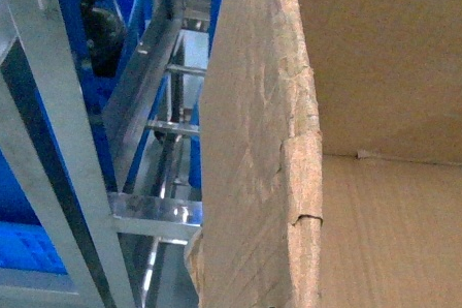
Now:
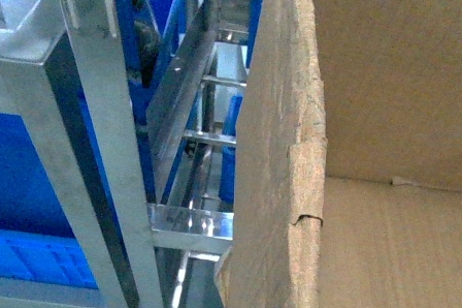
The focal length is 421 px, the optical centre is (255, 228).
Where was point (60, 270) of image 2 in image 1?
[30, 256]
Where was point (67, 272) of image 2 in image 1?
[38, 258]
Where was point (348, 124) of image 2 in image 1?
hidden
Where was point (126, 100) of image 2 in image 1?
[81, 98]
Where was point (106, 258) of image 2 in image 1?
[73, 245]
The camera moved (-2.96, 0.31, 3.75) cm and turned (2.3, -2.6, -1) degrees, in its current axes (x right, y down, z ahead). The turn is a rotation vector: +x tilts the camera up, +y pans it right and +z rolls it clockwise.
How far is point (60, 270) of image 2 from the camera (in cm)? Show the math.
Match in image 1: (30, 256)
Lens distortion: small
With the camera's turn undone = (30, 256) rotated by (-2.3, 2.6, 1) degrees = (53, 269)
Parallax in x = 53 - 60 = -7 px, too small to triangulate
Depth ≈ 67.9 cm
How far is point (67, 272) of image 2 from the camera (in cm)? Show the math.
Match in image 1: (38, 258)
Lens distortion: small
With the camera's turn undone = (38, 258) rotated by (-2.3, 2.6, 1) degrees = (60, 271)
Parallax in x = 60 - 67 = -7 px, too small to triangulate
Depth ≈ 68.1 cm
